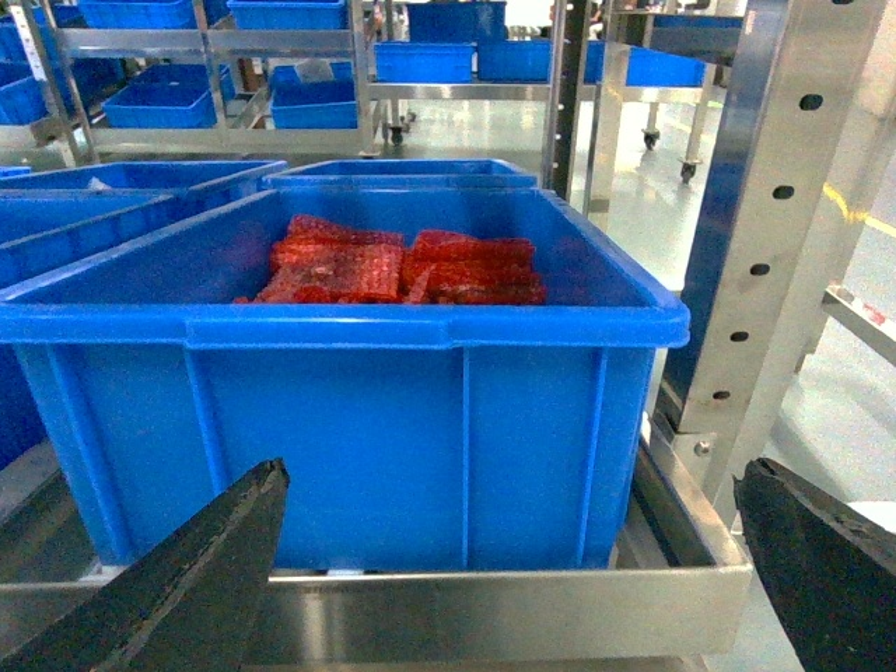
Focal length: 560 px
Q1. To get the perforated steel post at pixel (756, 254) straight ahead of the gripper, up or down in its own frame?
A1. Down

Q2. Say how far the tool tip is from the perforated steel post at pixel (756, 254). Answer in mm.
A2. Approx. 307 mm

